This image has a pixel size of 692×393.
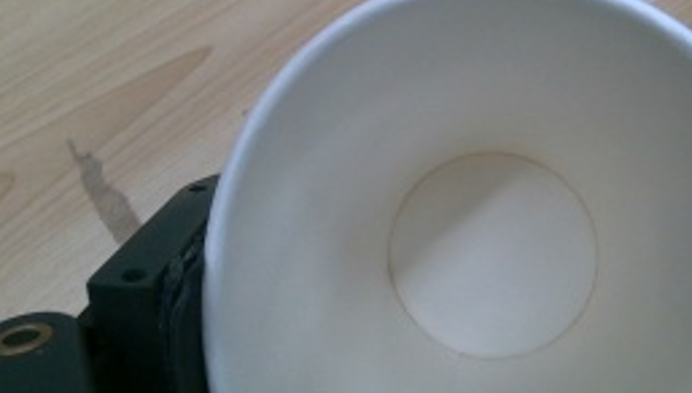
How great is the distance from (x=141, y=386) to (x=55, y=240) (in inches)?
5.13

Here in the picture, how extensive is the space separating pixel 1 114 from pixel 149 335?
6.22 inches

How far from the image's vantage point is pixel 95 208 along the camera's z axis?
0.186 metres

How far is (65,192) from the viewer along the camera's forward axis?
0.188m

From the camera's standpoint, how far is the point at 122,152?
190 millimetres

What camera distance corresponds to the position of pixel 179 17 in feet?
0.655

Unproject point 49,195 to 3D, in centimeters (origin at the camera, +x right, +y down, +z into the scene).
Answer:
(-8.9, 0.0, 18.8)

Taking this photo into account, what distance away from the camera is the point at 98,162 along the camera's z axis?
0.190 meters

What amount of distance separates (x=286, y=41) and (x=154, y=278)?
141mm

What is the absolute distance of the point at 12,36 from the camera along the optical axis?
0.659 ft

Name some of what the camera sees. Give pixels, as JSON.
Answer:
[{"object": "single white paper cup", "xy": [510, 265]}]

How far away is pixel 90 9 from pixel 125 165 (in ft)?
0.184

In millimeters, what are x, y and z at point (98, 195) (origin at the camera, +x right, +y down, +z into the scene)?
(-75, 0, 187)

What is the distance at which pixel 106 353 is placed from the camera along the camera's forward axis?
6.9 centimetres

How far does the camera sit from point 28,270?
183mm
